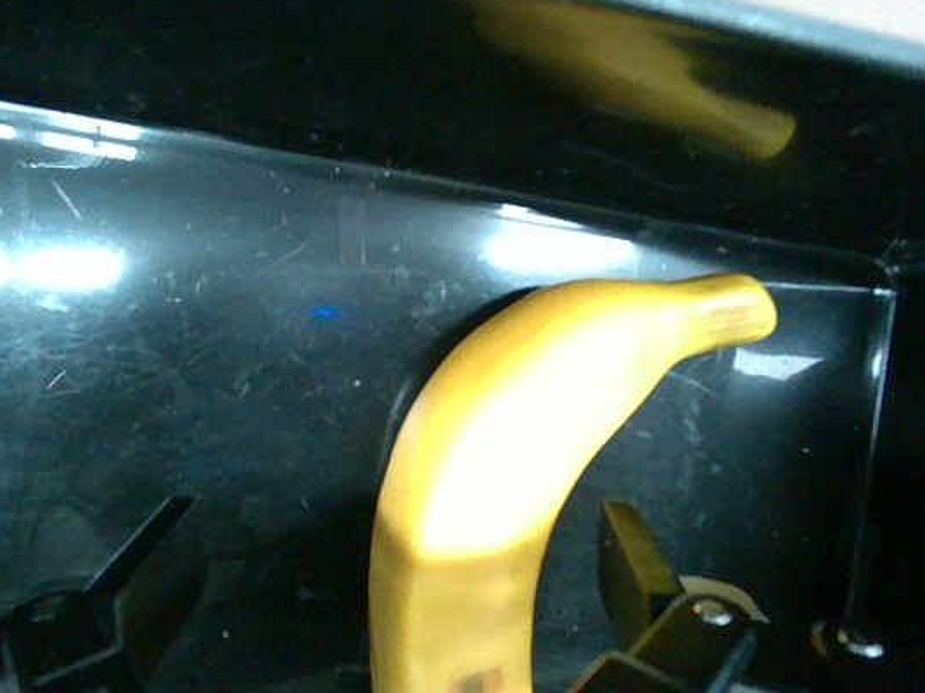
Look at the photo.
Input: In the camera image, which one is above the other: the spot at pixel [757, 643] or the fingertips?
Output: In the camera image, the fingertips are above the spot at pixel [757, 643].
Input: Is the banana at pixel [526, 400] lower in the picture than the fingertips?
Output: No.
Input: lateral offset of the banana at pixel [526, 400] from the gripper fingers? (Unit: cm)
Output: 2.8 centimetres to the right, more or less.
